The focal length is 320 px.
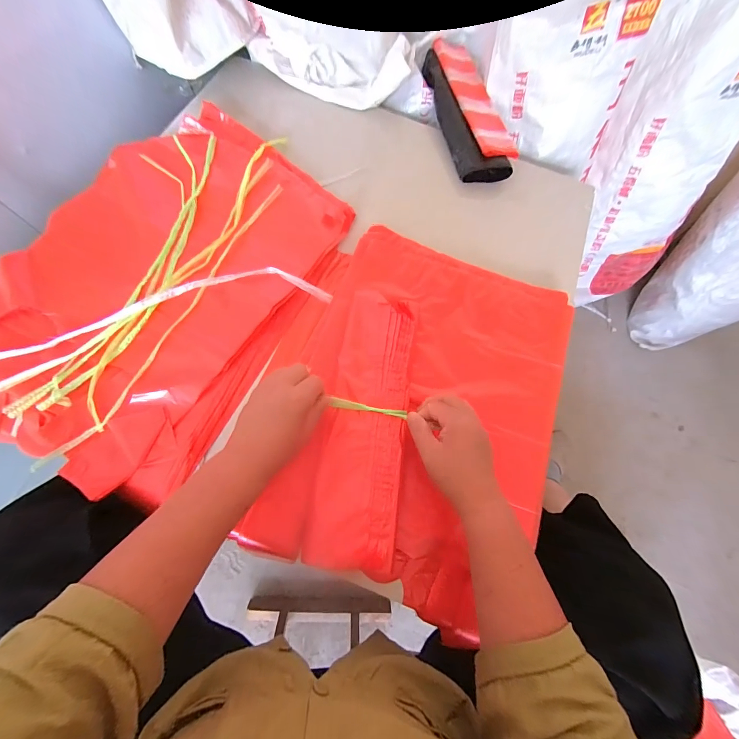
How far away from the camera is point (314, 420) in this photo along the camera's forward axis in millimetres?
381

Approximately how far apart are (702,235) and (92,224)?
125.5 centimetres

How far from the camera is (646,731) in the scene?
13.57 inches

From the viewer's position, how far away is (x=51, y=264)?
439 millimetres

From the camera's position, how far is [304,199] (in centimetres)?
51.0

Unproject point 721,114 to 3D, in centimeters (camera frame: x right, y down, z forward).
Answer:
(61.9, -44.9, 56.1)

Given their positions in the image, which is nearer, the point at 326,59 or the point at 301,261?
the point at 301,261

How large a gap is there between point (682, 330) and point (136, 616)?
1290 mm

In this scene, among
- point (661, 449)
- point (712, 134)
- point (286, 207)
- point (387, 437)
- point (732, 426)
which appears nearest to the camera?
point (387, 437)

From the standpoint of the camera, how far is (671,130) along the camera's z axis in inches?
23.56

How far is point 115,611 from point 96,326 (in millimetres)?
358

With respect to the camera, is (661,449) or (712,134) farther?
(661,449)

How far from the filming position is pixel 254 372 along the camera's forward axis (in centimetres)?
45.3

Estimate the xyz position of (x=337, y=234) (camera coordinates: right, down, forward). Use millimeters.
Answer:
(-52, -219, 519)

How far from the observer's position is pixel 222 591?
72.9cm

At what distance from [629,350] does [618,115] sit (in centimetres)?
64.6

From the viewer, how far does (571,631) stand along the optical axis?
11.32 inches

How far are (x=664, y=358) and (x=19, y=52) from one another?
1539 mm

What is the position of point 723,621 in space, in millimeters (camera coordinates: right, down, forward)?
(866, 616, 780)

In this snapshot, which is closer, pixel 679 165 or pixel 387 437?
pixel 387 437

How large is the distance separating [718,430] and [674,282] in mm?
491

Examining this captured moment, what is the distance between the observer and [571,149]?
0.633 meters

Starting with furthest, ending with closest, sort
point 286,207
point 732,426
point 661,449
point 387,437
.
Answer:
point 732,426, point 661,449, point 286,207, point 387,437
